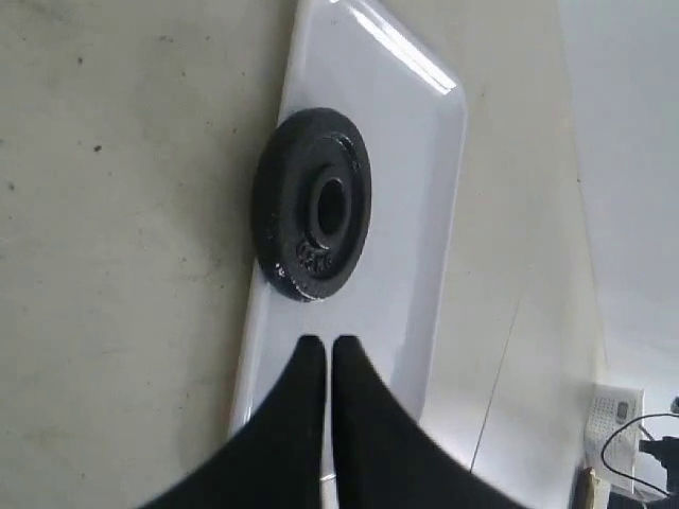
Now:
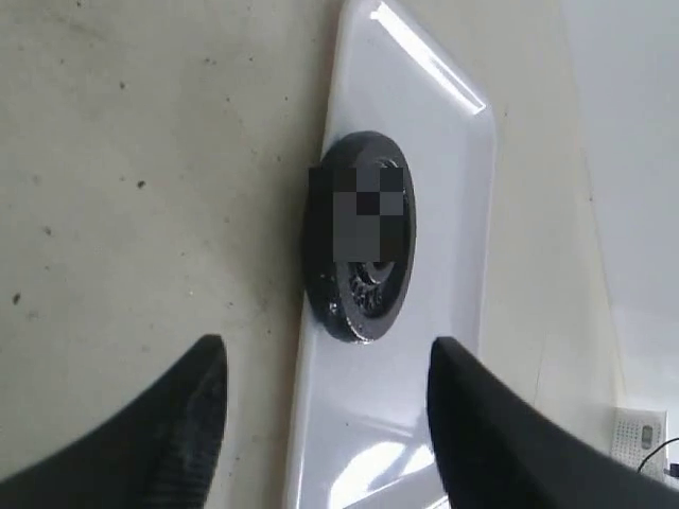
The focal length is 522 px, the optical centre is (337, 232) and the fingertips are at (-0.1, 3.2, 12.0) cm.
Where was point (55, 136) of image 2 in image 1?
[17, 103]
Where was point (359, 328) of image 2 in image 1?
[303, 287]
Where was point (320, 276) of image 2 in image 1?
[268, 238]
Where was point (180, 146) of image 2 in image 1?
[136, 116]
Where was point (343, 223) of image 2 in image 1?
[289, 191]
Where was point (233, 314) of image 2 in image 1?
[186, 269]
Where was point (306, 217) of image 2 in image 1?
[255, 184]
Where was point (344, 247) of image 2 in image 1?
[289, 213]
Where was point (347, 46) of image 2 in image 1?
[305, 26]
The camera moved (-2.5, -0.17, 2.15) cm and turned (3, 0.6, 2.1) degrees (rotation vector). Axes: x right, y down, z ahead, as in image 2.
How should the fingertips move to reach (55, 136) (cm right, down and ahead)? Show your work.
Same point in image 1: (17, 103)
Lens distortion: small
Corrected for the turn = (17, 103) rotated by (-3, -0.6, -2.1) degrees = (9, 143)
Shift in x = 9 - 55 = -46 px
Pixels from centre = 9 - 337 = -328 px
Depth = (focal length · move right - pixels from centre · move ahead) / shift = (522 · (-2.5) - (-328) · 2.15) / (-46) = (-1305 - (-705.2)) / (-46) = -599.8 / (-46) = 13.0 cm
Right of the camera = (x - centre x) · depth / focal length = (55 - 337) · 13.0 / 522 = -7.0 cm
Down from the camera = (y - centre y) · depth / focal length = (136 - 232) · 13.0 / 522 = -2.4 cm
Offset = (right, down, depth) - fingertips = (-7.0, -2.4, 13.0) - (-0.1, 3.2, 12.0) = (-6.9, -5.6, 1.0) cm
Between the fingers? no
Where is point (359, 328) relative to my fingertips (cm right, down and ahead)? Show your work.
Same point in image 1: (303, 287)
Lens distortion: small
Corrected for the turn = (303, 287) rotated by (-3, -0.6, -2.1) degrees = (300, 316)
Shift in x = 300 - 359 = -59 px
Pixels from centre = 300 - 337 = -37 px
Depth = (focal length · move right - pixels from centre · move ahead) / shift = (522 · (-2.5) - (-37) · 2.15) / (-59) = (-1305 - (-79.55)) / (-59) = -1225.45 / (-59) = 20.8 cm
Right of the camera = (x - centre x) · depth / focal length = (359 - 337) · 20.8 / 522 = 0.9 cm
Down from the camera = (y - centre y) · depth / focal length = (328 - 232) · 20.8 / 522 = 3.8 cm
Offset = (right, down, depth) - fingertips = (0.9, 3.8, 20.8) - (-0.1, 3.2, 12.0) = (1.0, 0.6, 8.8) cm
Between the fingers? no
